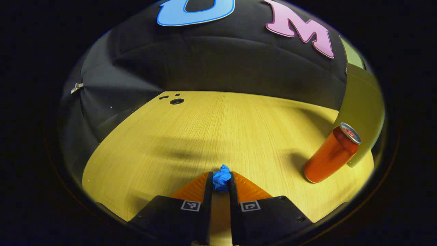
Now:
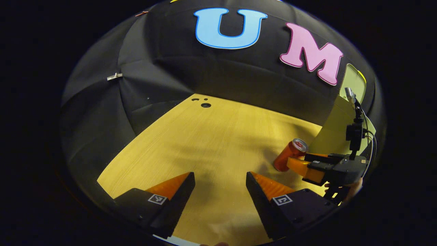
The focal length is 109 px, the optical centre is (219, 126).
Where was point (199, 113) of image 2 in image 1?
[166, 113]
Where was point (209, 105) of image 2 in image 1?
[182, 100]
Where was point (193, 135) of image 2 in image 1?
[155, 149]
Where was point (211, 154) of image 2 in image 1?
hidden
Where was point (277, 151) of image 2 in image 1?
[302, 150]
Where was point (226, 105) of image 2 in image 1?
[205, 97]
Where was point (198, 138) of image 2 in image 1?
[162, 154]
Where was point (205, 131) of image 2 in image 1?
[174, 139]
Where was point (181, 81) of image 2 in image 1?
[147, 79]
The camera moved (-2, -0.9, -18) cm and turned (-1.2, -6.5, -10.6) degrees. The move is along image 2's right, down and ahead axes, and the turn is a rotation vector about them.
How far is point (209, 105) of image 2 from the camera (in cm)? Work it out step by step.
In image 1: (182, 100)
Lens distortion: too large to triangulate
Depth by eye ≈ 58.1 cm
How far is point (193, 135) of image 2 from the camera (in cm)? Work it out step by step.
In image 1: (155, 149)
Lens distortion: too large to triangulate
Depth by eye ≈ 37.7 cm
